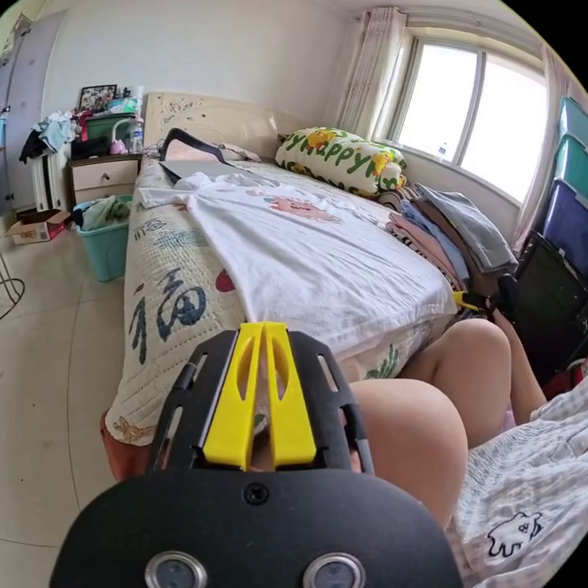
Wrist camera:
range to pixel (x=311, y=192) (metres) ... 1.0
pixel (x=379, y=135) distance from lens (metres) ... 2.0
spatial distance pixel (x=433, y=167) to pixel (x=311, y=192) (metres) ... 1.5
